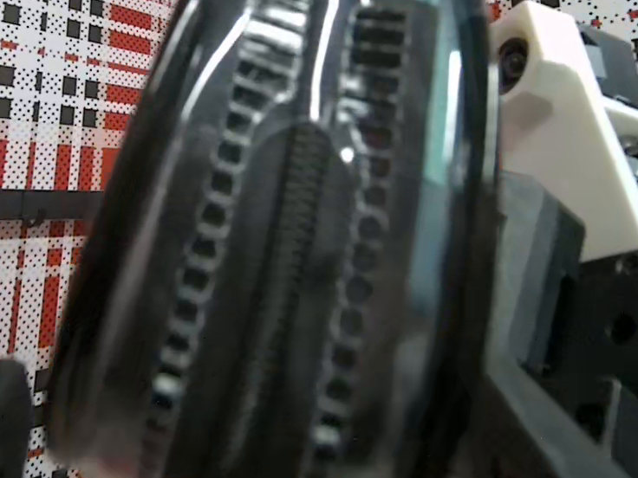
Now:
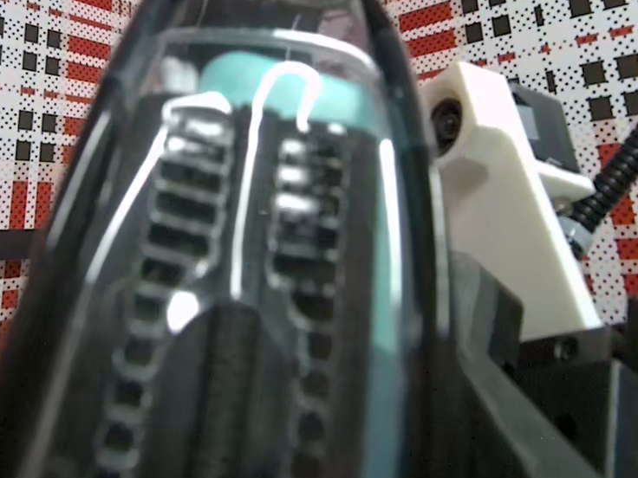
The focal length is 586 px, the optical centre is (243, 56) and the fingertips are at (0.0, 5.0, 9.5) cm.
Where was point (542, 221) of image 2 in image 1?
[607, 151]
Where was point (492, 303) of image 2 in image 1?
[554, 222]
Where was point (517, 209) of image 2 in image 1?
[581, 141]
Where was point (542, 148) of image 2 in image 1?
[609, 86]
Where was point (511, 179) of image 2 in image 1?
[577, 113]
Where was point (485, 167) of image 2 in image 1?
[549, 102]
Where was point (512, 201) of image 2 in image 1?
[577, 133]
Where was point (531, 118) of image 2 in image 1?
[599, 57]
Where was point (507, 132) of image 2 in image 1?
[574, 68]
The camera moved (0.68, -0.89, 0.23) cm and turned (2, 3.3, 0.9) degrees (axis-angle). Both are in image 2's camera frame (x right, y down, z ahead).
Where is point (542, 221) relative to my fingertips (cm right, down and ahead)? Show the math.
Match in image 1: (607, 151)
Lens distortion: small, but non-square pixels can throw off triangulation
Estimated depth ~ 16.4 cm
Right of the camera ~ 8.3 cm
Down from the camera ~ 4.3 cm
From the fingertips = (right, down, depth) - fingertips = (8.3, 4.3, 16.4) - (0.0, 5.0, 9.5) = (8.3, -0.7, 6.9) cm
Would the fingertips close on that exact spot? no
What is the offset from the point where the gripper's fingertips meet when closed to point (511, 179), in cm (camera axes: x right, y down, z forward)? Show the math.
Match in image 1: (577, 113)
Lens distortion: small, but non-square pixels can throw off triangulation
Estimated depth ~ 17.3 cm
Right of the camera ~ 7.9 cm
Down from the camera ~ 3.4 cm
From the fingertips = (right, down, depth) - fingertips = (7.9, 3.4, 17.3) - (0.0, 5.0, 9.5) = (7.9, -1.6, 7.8) cm
Would the fingertips close on that exact spot? no
